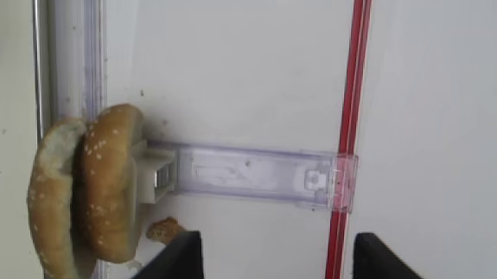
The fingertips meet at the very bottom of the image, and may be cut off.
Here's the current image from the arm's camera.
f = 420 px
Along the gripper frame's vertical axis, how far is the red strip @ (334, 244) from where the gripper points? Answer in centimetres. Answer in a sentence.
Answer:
The TCP, moving up or down in the end effector's frame to center on the red strip @ (334, 244), needs to go 9.0 cm down.
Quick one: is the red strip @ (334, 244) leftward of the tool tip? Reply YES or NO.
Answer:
NO
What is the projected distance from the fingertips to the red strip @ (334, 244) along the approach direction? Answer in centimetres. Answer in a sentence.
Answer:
Along the tool axis, the red strip @ (334, 244) sits beyond the tool tip by 14.3 cm.
